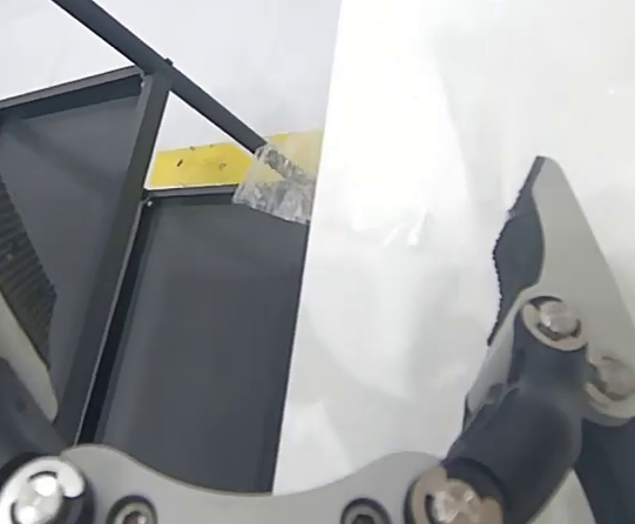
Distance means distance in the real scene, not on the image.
The distance from the spot at pixel [248, 134] to the spot at pixel [605, 501] is 66.6 cm.
Of the spot at pixel [141, 431] and the spot at pixel [237, 5], the one sitting further away is the spot at pixel [237, 5].
Subtracting the depth of the spot at pixel [589, 281] from that of the spot at pixel [248, 134] gives 60.8 cm.
